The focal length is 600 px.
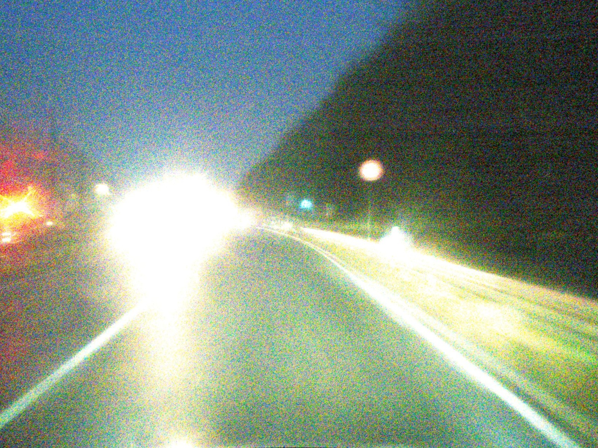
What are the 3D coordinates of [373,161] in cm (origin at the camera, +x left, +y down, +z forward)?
(-237, -188, 1913)

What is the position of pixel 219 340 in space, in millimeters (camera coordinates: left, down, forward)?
(983, 1373, 7455)

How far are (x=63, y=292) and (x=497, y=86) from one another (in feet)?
36.1

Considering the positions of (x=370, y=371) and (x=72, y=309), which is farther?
(x=72, y=309)

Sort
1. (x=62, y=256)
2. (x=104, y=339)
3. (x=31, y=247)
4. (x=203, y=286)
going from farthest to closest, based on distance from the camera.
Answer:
(x=62, y=256) → (x=31, y=247) → (x=203, y=286) → (x=104, y=339)

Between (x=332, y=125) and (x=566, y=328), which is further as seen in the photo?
(x=332, y=125)

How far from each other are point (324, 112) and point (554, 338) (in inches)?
539

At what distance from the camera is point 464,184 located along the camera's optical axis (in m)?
22.3

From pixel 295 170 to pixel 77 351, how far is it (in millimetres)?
12769

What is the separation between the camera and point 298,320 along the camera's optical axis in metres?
9.00

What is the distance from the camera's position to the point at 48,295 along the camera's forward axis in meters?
12.0

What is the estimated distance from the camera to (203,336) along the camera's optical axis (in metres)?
7.95

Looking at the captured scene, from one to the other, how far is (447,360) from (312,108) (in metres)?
13.4

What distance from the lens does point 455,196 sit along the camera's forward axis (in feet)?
84.4

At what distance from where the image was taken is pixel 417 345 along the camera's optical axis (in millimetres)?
7391

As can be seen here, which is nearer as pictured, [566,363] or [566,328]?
[566,363]

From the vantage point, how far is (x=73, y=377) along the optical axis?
19.3 ft

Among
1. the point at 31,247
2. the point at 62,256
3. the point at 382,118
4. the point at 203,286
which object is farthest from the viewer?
the point at 62,256

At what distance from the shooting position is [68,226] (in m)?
49.0

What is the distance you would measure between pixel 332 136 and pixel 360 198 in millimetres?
2076

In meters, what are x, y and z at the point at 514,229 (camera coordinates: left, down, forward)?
(-6.61, 0.15, 18.53)

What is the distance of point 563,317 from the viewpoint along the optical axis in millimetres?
5954

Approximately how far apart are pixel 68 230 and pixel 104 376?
153ft
